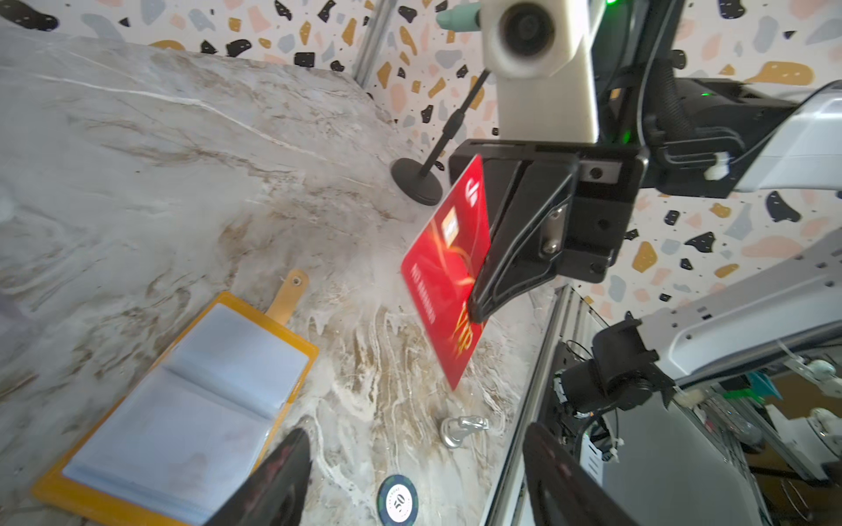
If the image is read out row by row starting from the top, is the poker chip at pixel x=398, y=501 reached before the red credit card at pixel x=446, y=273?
no
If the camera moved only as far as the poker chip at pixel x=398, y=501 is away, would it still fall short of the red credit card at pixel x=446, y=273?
no
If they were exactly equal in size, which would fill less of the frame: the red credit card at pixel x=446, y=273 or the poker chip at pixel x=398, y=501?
the poker chip
